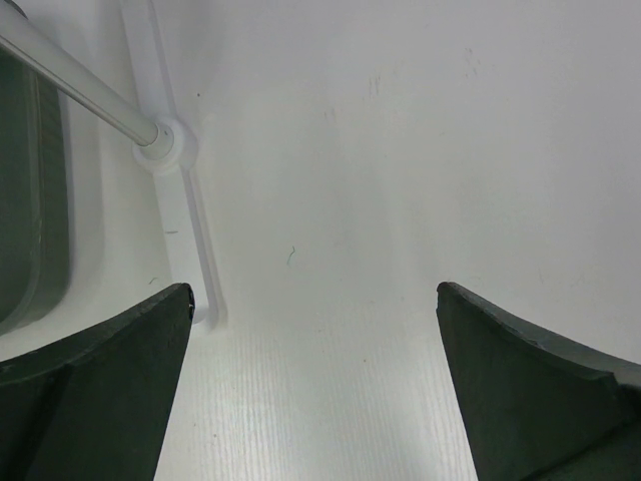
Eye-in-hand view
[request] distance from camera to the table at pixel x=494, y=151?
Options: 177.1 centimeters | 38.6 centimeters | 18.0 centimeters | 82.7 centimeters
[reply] 38.6 centimeters
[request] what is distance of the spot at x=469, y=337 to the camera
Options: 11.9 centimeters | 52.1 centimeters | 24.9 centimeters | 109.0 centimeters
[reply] 11.9 centimeters
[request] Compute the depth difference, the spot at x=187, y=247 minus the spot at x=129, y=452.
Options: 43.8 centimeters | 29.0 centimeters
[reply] 29.0 centimeters
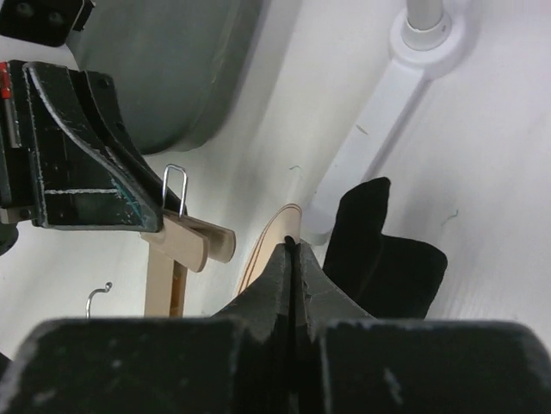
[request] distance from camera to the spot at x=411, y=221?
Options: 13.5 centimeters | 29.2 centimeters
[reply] 29.2 centimeters
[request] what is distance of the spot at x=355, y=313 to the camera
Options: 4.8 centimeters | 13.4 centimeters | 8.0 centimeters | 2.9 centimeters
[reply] 8.0 centimeters
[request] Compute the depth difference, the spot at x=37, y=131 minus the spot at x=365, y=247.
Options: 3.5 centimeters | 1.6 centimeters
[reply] 3.5 centimeters
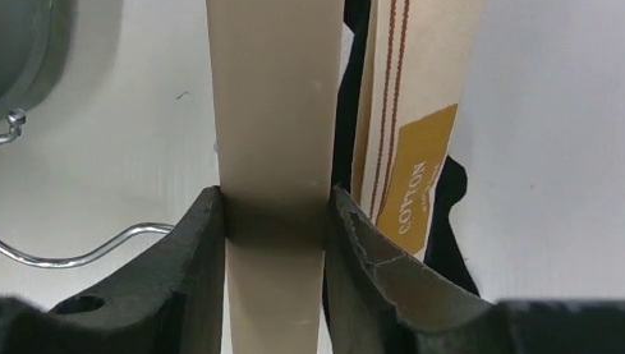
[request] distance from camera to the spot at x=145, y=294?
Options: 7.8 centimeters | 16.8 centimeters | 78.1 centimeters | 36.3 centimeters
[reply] 7.8 centimeters
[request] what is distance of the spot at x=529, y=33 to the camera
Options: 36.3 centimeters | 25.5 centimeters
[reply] 36.3 centimeters
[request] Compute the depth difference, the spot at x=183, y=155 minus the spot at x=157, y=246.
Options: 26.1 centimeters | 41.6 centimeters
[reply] 26.1 centimeters
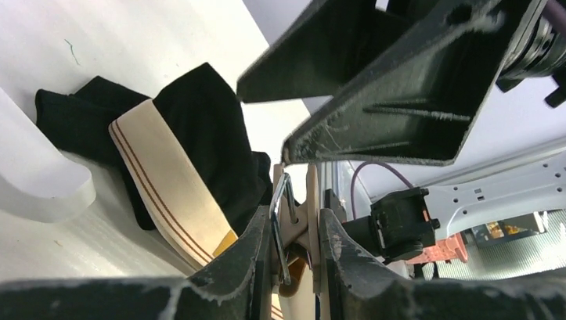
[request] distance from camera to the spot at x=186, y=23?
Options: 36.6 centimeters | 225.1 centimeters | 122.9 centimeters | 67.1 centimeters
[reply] 36.6 centimeters
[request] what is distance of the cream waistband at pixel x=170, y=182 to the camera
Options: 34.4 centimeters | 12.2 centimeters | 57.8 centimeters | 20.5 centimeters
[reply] 20.5 centimeters
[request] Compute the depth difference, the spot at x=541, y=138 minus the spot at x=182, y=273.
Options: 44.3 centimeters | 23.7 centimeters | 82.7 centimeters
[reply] 44.3 centimeters
